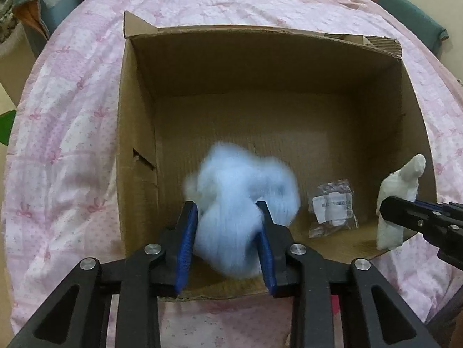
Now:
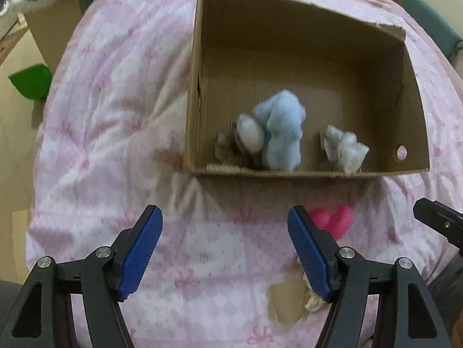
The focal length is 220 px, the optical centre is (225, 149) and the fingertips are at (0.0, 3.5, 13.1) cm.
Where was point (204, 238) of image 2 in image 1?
[180, 332]
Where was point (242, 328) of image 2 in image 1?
out of view
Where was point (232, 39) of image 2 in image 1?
[185, 86]
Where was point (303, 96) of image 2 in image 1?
[280, 146]
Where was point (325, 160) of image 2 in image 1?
[314, 223]
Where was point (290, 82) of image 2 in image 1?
[262, 130]
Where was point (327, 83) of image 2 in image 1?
[309, 122]
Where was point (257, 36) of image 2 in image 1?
[215, 79]
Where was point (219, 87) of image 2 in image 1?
[177, 151]
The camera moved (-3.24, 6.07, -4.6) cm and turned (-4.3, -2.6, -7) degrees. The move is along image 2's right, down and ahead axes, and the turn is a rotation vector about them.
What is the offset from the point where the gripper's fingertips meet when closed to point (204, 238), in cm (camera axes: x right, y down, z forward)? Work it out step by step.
Match in image 1: (180, 332)
Lens distortion: too large to triangulate
Depth ≈ 21.0 cm
Right of the camera ≈ -2.1 cm
Down from the camera ≈ 9.0 cm
From the fingertips = (right, down, depth) - fingertips = (-2.1, 9.0, 21.0) - (0.0, 3.5, 13.1) = (-2.1, 5.5, 7.9) cm
Would the fingertips close on that exact spot? no
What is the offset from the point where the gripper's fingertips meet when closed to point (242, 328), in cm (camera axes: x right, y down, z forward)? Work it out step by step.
Match in image 1: out of view, so can't triangulate
Depth ≈ 15.8 cm
Right of the camera ≈ 1.7 cm
Down from the camera ≈ 17.0 cm
From the fingertips = (right, down, depth) - fingertips = (1.7, 17.0, 15.8) - (0.0, 3.5, 13.1) = (1.7, 13.5, 2.7) cm
Would the fingertips close on that exact spot? no
